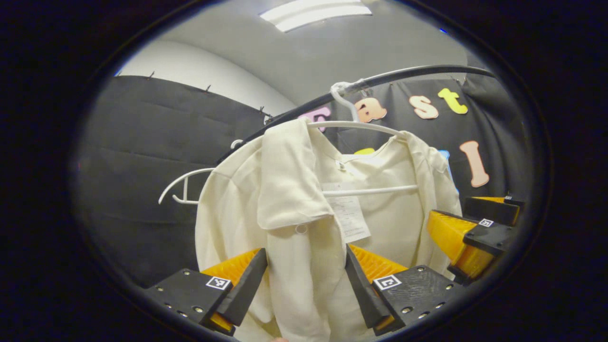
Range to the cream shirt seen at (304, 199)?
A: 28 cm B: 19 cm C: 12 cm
C: 12 cm
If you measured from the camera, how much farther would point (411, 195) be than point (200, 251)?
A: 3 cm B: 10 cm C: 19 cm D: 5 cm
D: 5 cm
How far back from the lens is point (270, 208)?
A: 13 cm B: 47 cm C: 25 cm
A: 13 cm
